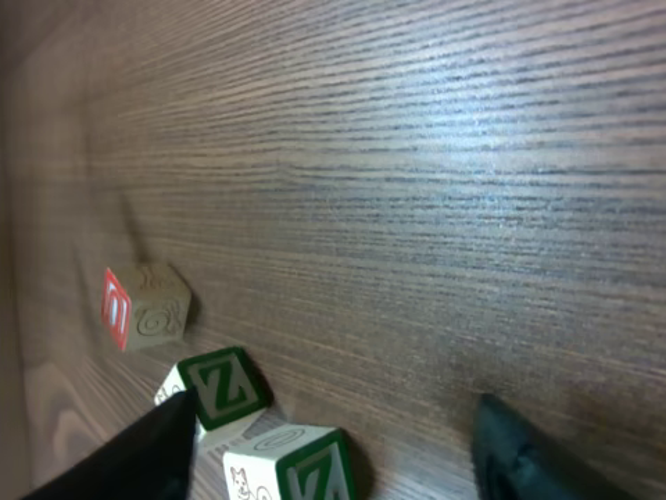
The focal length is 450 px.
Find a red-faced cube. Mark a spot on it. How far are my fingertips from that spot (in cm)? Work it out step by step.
Where the fingertips would meet: pixel (334, 414), depth ~ 9.5 cm
Red-faced cube: pixel (147, 296), depth ~ 20.4 cm
Ahead = object depth - fingertip depth = 20.4 - 9.5 = 10.9 cm
Right of the fingertips ~ -8.5 cm
Down from the fingertips ~ -1.3 cm
Straight-line distance = sqrt(ahead**2 + right**2 + down**2) = sqrt(10.9**2 + (-8.5)**2 + (-1.3)**2) = 13.9 cm
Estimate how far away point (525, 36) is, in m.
0.102
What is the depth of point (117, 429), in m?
0.310
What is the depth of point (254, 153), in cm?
17.5
